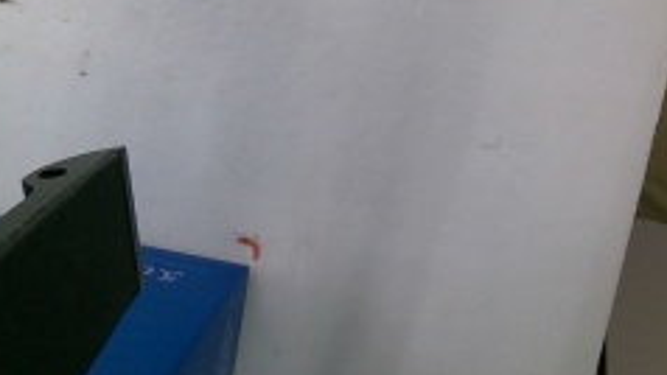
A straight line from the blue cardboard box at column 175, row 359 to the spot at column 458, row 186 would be 12 cm long.
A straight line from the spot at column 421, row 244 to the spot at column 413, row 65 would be 7 cm long.
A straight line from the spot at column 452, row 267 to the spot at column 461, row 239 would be 1 cm long.
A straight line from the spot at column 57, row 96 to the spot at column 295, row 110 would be 9 cm long.
